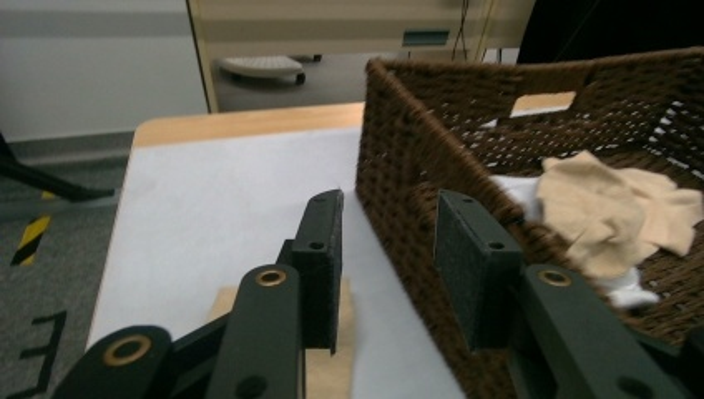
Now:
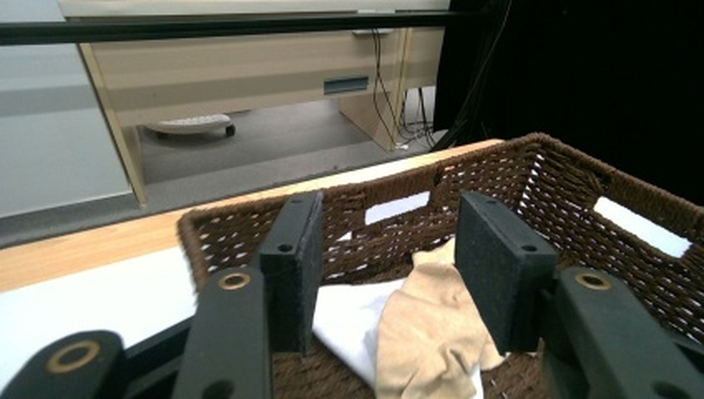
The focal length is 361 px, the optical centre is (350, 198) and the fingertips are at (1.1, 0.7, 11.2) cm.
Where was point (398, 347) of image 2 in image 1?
[565, 209]
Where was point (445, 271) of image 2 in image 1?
[588, 169]
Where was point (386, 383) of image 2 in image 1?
[558, 233]
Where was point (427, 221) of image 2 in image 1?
[566, 126]
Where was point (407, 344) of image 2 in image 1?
[572, 210]
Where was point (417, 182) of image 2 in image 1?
[571, 77]
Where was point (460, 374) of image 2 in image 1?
[628, 241]
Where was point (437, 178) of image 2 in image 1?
[589, 78]
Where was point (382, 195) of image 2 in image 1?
[536, 84]
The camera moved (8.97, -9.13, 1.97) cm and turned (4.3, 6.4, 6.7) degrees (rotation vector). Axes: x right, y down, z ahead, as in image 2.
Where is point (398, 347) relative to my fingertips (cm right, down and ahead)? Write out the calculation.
Match in image 1: (565, 209)
Lens distortion: small
With the camera's turn undone = (565, 209) rotated by (-4.3, -6.4, -6.7) degrees = (515, 213)
Parallax in y = 213 − 347 = -134 px
Pixels from centre = 213 − 198 = 15 px
Depth = (focal length × move down − pixels from centre × move ahead) / parallax = (361 × (-9.13) − 15 × 1.97) / (-134) = (-3295.93 − 29.55) / (-134) = -3325.48 / (-134) = 24.8 cm
Right of the camera = (x − centre x) × depth / focal length = (398 − 350) × 24.8 / 361 = 3.3 cm
Down from the camera = (y − centre y) × depth / focal length = (347 − 198) × 24.8 / 361 = 10.2 cm
From the fingertips = (right, down, depth) − fingertips = (3.3, 10.2, 24.8) − (1.1, 0.7, 11.2) = (2.2, 9.5, 13.6) cm
Between the fingers? no
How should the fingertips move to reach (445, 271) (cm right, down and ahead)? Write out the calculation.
Match in image 1: (588, 169)
Lens distortion: small
With the camera's turn undone = (588, 169) rotated by (-4.3, -6.4, -6.7) degrees = (530, 174)
Parallax in y = 174 − 271 = -97 px
Pixels from centre = 174 − 198 = -24 px
Depth = (focal length × move down − pixels from centre × move ahead) / parallax = (361 × (-9.13) − (-24) × 1.97) / (-97) = (-3295.93 − (-47.28)) / (-97) = -3248.65 / (-97) = 33.5 cm
Right of the camera = (x − centre x) × depth / focal length = (445 − 350) × 33.5 / 361 = 8.8 cm
Down from the camera = (y − centre y) × depth / focal length = (271 − 198) × 33.5 / 361 = 6.8 cm
From the fingertips = (right, down, depth) − fingertips = (8.8, 6.8, 33.5) − (1.1, 0.7, 11.2) = (7.7, 6.1, 22.3) cm
Between the fingers? no
